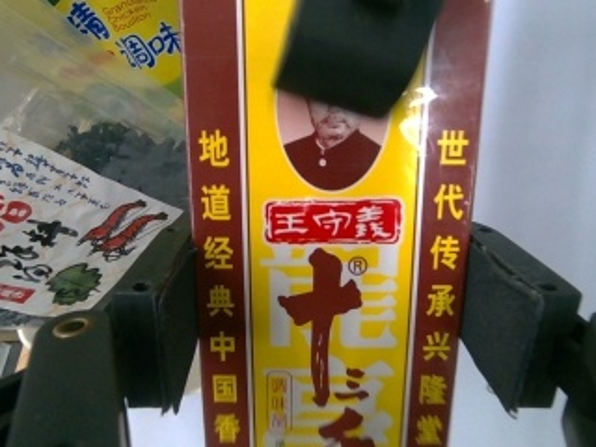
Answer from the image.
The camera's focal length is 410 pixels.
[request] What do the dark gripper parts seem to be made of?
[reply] Black plastic or metal
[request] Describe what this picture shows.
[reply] Black gripper fingers are on either side of a yellow and dark red package with Chinese writing, with other food packets to the left.
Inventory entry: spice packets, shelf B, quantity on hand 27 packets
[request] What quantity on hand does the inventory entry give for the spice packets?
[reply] The quantity on hand is 27 packets.
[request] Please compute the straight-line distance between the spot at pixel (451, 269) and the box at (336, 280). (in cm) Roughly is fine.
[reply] ~2 cm.
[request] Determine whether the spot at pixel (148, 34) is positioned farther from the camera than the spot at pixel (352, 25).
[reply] Yes.
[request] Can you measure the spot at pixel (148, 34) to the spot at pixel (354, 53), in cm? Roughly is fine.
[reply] ~14 cm.
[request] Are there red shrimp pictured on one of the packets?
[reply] Yes, red shrimp are pictured on the white packet at the left.
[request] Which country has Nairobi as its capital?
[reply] Kenya
